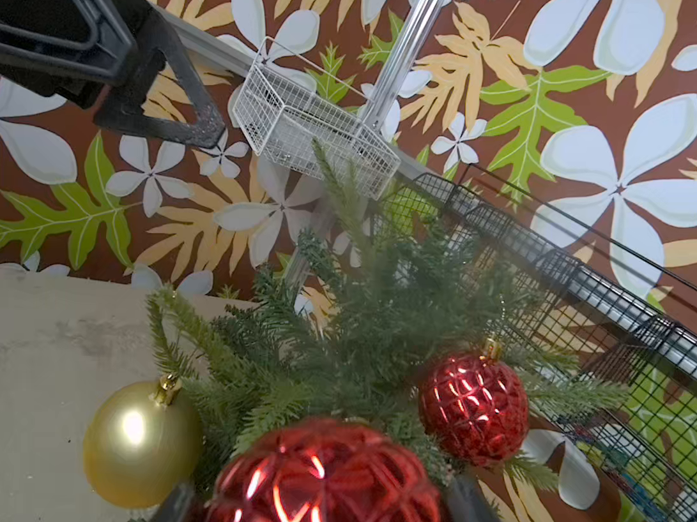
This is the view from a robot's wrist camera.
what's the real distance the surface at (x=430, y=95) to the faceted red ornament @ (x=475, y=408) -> approx. 0.692 m
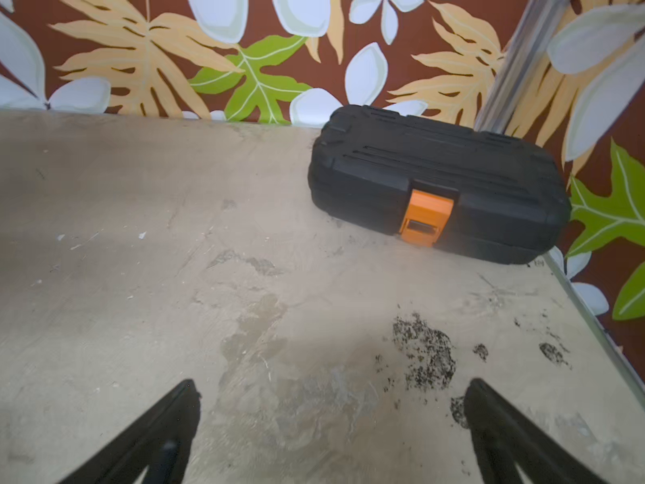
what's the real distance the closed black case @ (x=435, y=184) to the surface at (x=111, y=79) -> approx. 0.497 m
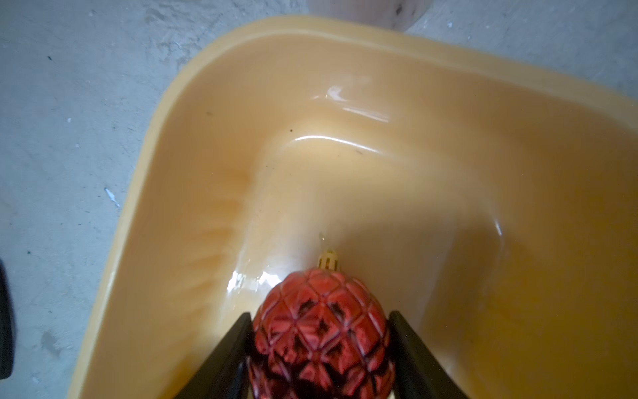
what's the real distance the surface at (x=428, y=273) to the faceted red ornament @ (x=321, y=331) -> approx. 0.075 m
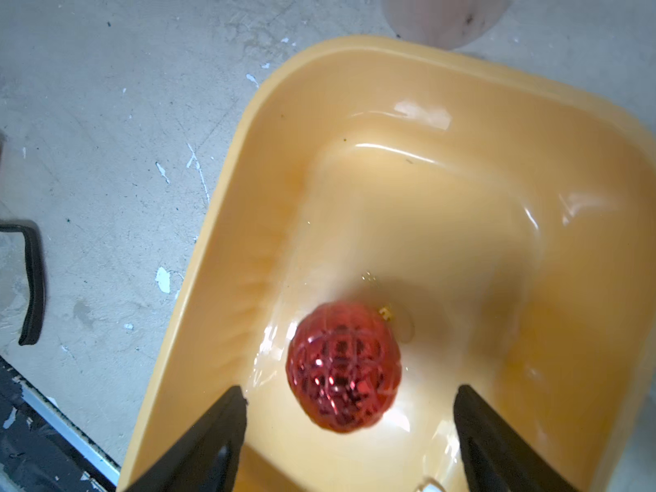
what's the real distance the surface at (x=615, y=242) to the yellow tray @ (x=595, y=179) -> approx. 0.024 m
